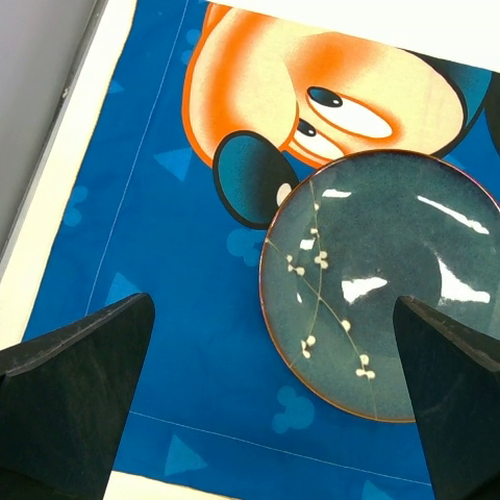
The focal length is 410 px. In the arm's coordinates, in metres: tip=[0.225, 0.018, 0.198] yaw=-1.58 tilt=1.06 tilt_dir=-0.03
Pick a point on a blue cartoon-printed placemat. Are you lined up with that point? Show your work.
Blue cartoon-printed placemat: pixel (168, 343)
Where the gripper would land if lowered vertically: (272, 316)
Gap right in the picture ≈ -0.084 m
Gap up in the picture ≈ -0.022 m
Picture right, in the arm's axes = (cos(yaw), sin(yaw)) = (cos(-1.58), sin(-1.58)) = (-0.009, -1.000)
Picture up, in the arm's axes = (-sin(yaw), cos(yaw)) = (1.000, -0.009)
Move = gap right × picture right + gap up × picture up = -0.084 × (-0.009, -1.000) + (-0.022) × (1.000, -0.009) = (-0.021, 0.084) m
Goal = tip + move = (0.225, 0.018) + (-0.021, 0.084) = (0.204, 0.102) m
Distance to move = √((-0.021)² + 0.084²) = 0.087 m
Lined up (within 0.02 m)? 0.087 ≥ 0.02, so no
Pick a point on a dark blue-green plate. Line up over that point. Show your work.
Dark blue-green plate: pixel (417, 260)
Where the gripper would land if lowered vertically: (272, 316)
Gap right in the picture ≈ 0.120 m
Gap up in the picture ≈ 0.047 m
Picture right, in the arm's axes = (cos(yaw), sin(yaw)) = (cos(-1.58), sin(-1.58)) = (-0.009, -1.000)
Picture up, in the arm's axes = (-sin(yaw), cos(yaw)) = (1.000, -0.009)
Move = gap right × picture right + gap up × picture up = 0.120 × (-0.009, -1.000) + 0.047 × (1.000, -0.009) = (0.046, -0.120) m
Goal = tip + move = (0.225, 0.018) + (0.046, -0.120) = (0.271, -0.102) m
Distance to move = √(0.046² + (-0.120)²) = 0.129 m
Lined up before moving (within 0.02 m)? 0.129 ≥ 0.02, so no
